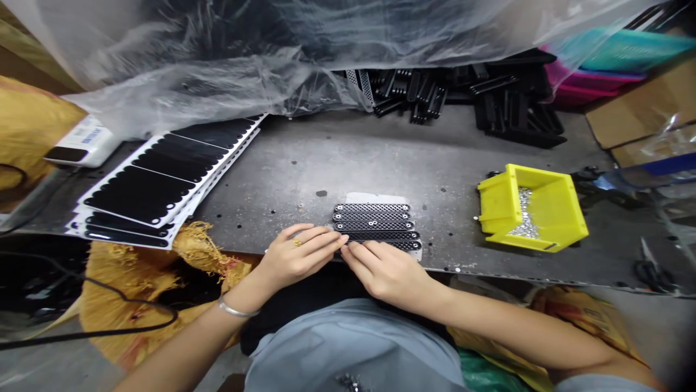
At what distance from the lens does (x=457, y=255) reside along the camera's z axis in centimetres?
31.5

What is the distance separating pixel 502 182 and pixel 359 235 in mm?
294

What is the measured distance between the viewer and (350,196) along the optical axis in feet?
1.125

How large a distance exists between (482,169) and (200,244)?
597 millimetres

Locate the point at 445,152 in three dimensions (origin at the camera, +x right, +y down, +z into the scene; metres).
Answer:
(0.245, -0.139, 0.409)

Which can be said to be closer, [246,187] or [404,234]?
[404,234]

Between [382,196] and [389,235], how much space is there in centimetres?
10.6

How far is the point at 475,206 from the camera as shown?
0.357m

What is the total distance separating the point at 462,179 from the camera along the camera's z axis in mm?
384

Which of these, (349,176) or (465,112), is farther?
(465,112)

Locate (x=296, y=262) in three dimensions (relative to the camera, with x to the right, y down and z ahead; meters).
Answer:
(-0.056, 0.107, 0.215)

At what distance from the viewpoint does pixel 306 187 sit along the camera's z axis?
1.131ft

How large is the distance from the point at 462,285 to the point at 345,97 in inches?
29.33

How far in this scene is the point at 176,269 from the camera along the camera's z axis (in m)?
0.457

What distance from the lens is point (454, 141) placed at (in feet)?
1.400

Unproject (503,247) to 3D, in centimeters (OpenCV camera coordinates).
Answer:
(30.9, 12.6, 32.9)

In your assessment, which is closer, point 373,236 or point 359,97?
point 373,236

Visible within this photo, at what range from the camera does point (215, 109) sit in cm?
31.1

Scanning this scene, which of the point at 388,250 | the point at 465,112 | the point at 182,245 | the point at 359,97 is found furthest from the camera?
the point at 465,112

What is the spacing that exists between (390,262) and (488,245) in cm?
25.7

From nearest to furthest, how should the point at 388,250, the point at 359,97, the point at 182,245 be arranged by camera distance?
the point at 388,250
the point at 182,245
the point at 359,97

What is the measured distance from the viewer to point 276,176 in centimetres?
34.8

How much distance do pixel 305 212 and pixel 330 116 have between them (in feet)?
1.061
